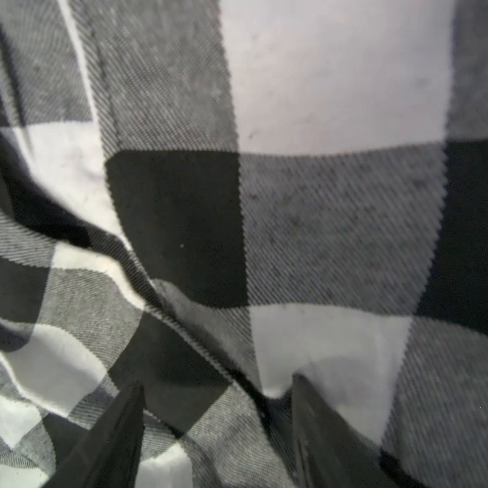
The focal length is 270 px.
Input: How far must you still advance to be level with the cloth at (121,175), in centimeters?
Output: 2.9 centimeters
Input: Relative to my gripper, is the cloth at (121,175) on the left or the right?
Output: left
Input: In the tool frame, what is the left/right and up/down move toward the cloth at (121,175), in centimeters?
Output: 3.0 centimeters to the left, 6.3 centimeters up
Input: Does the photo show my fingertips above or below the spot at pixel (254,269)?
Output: below
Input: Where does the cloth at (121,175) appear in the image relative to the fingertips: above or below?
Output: above
